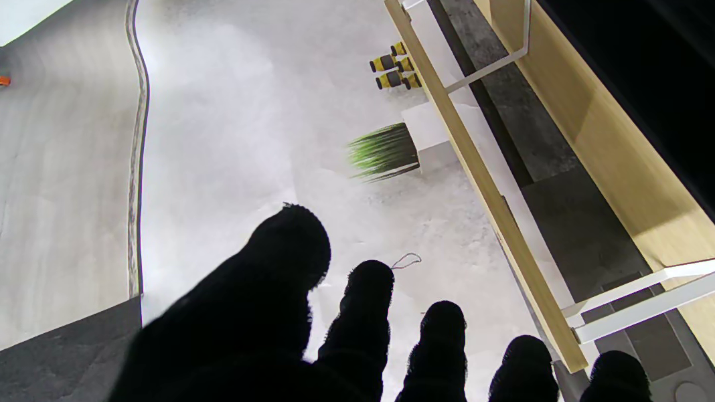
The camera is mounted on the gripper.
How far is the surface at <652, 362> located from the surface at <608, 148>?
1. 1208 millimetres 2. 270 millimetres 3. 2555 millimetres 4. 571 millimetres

2

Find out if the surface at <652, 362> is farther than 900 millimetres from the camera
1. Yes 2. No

2

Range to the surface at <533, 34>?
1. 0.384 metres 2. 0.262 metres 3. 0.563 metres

1

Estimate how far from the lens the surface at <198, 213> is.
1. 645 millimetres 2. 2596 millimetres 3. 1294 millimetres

1

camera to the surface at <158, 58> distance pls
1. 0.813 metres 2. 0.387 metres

1

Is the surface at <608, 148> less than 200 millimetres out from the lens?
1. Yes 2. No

2

